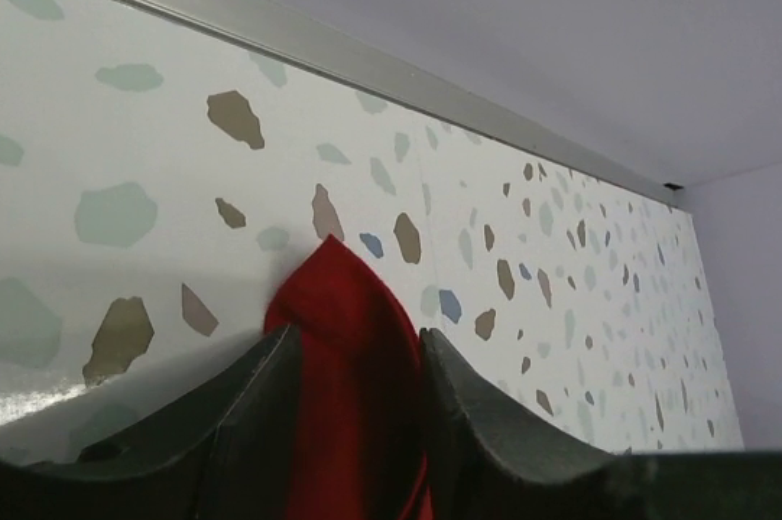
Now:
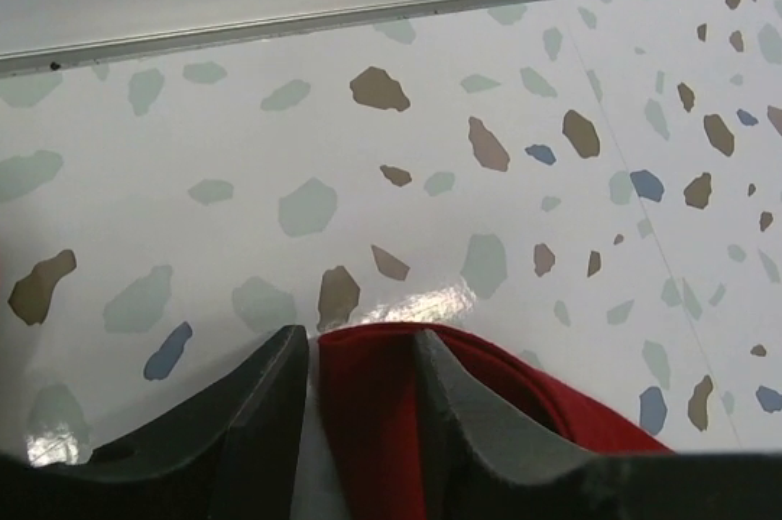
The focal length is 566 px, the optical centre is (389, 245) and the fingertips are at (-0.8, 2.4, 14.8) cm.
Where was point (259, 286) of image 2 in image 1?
[16, 294]
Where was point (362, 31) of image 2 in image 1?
[235, 51]
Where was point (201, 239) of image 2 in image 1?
out of view
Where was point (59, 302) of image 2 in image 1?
out of view
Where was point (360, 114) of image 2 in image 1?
[209, 134]
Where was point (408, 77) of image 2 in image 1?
[269, 118]
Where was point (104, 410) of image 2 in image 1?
out of view
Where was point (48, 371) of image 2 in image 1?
out of view
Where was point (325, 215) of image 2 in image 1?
[137, 231]
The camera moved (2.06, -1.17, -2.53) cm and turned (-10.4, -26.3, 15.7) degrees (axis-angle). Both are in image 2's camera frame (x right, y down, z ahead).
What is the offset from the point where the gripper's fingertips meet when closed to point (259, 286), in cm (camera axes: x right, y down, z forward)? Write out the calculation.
In image 1: (16, 294)
Lens distortion: small
Without the rotation = (16, 294) rotated by (10.4, 26.3, -15.7) degrees = (327, 242)
Parallax in x = 327 - 259 = 68 px
Pixels from centre = 327 - 389 = -62 px
Depth = (focal length * move right - pixels from centre * move ahead) / parallax = (566 * 2.06 - (-62) * (-2.53)) / 68 = (1165.96 - 156.86) / 68 = 1009.1 / 68 = 14.8 cm
Right of the camera = (x - centre x) * depth / focal length = (259 - 389) * 14.8 / 566 = -3.4 cm
Down from the camera = (y - centre y) * depth / focal length = (286 - 245) * 14.8 / 566 = 1.1 cm
Offset = (right, down, depth) - fingertips = (-3.4, 1.1, 14.8) - (-0.8, 2.4, 14.8) = (-2.6, -1.3, 0.0) cm
Between the fingers? maybe
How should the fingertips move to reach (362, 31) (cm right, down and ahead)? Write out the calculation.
In image 1: (235, 51)
Lens distortion: small
Without the rotation = (235, 51) rotated by (10.4, 26.3, -15.7) degrees = (432, -46)
Parallax in y = -46 - 31 = -77 px
Pixels from centre = -46 - 245 = -291 px
Depth = (focal length * move down - pixels from centre * move ahead) / parallax = (566 * (-1.17) - (-291) * (-2.53)) / (-77) = (-662.22 - 736.23) / (-77) = -1398.45 / (-77) = 18.2 cm
Right of the camera = (x - centre x) * depth / focal length = (362 - 389) * 18.2 / 566 = -0.9 cm
Down from the camera = (y - centre y) * depth / focal length = (31 - 245) * 18.2 / 566 = -6.9 cm
Offset = (right, down, depth) - fingertips = (-0.9, -6.9, 18.2) - (-0.8, 2.4, 14.8) = (-0.1, -9.3, 3.4) cm
Between the fingers? no
